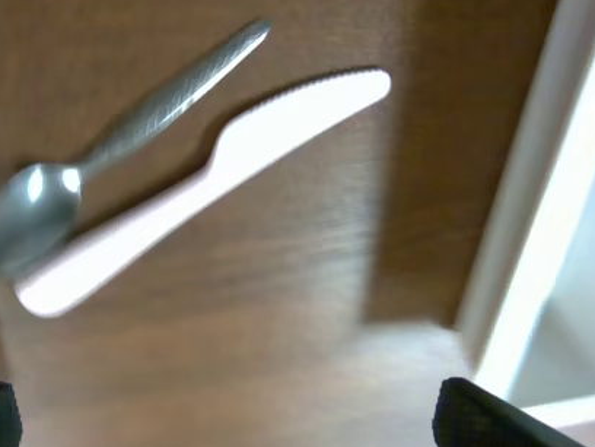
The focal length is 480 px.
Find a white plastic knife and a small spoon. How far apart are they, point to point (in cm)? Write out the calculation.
White plastic knife: at (289, 119), depth ≈ 18.6 cm
Small spoon: at (29, 221), depth ≈ 17.9 cm
Difference in the image plane ≈ 10.7 cm
Depth difference = 18.6 - 17.9 = 0.7 cm
Distance = sqrt(difference in the image plane^2 + depth difference^2) = sqrt(10.7^2 + 0.7^2) = 10.7 cm
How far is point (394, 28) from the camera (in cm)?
18.0
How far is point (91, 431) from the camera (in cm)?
24.1
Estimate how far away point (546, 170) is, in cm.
17.3
